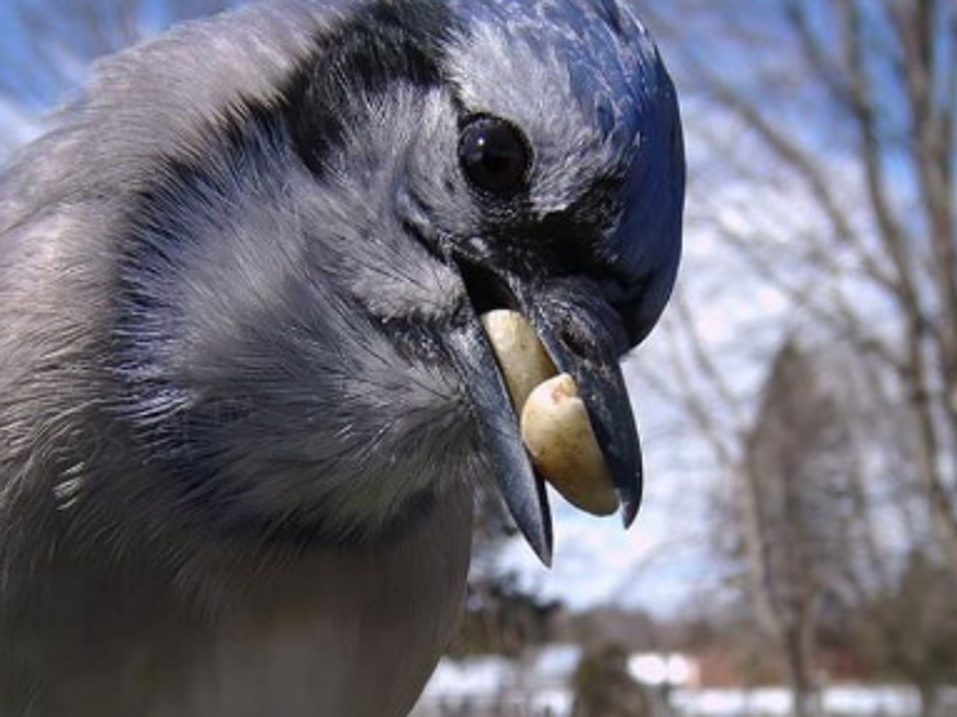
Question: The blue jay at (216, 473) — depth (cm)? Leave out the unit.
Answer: 28.7

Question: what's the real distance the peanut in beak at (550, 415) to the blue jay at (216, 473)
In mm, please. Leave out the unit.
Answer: 50

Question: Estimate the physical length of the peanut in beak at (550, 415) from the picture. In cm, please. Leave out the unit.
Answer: 2.6

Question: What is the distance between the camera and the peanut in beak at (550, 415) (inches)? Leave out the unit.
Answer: 10.2

